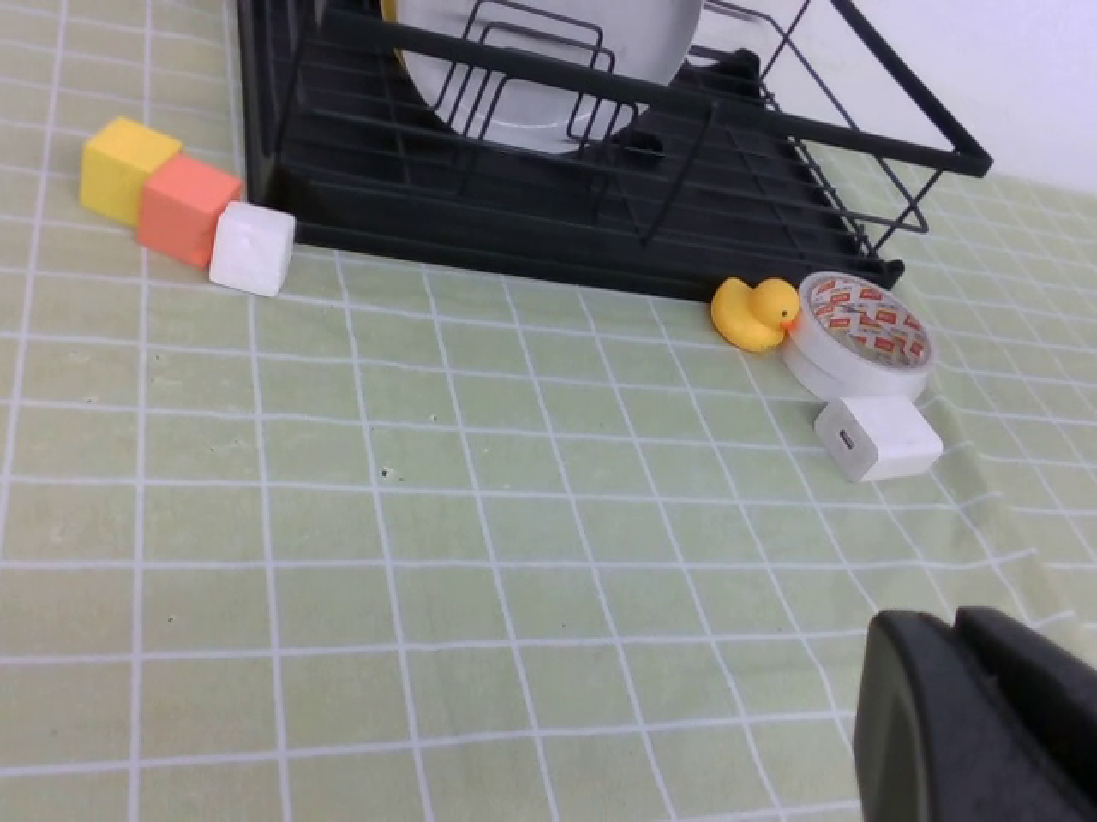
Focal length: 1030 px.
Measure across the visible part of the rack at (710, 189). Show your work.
Real size ≈ 44.4 cm
Edges: (247, 149), (983, 149)
Size in pixels = 983 - 247 = 736 px
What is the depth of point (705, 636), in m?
0.461
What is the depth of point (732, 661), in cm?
45.7
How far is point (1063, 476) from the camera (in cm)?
65.5
